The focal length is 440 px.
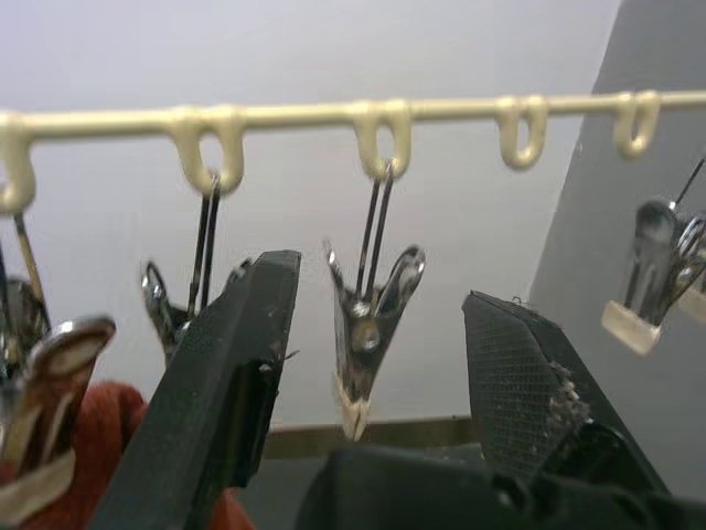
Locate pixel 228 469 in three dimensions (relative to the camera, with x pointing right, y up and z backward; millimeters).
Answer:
(-19, -31, -66)

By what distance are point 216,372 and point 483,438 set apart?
0.170ft

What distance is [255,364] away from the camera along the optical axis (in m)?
0.065

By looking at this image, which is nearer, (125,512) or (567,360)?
(125,512)

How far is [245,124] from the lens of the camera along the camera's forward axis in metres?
0.122

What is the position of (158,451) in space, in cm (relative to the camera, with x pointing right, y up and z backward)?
(-2.6, -2.5, -5.8)

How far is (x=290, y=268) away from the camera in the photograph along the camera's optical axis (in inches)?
3.60

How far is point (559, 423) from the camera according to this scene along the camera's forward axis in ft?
0.215

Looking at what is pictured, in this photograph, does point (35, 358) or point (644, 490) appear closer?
point (644, 490)

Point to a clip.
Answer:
(368, 331)

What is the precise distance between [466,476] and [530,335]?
4.1 cm

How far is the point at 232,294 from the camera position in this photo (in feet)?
0.260

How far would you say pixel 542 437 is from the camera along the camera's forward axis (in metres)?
0.067

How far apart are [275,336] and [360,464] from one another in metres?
0.030

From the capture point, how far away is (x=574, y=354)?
0.253ft

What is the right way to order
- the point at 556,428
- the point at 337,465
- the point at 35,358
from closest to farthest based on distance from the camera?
1. the point at 337,465
2. the point at 556,428
3. the point at 35,358

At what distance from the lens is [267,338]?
0.069 metres
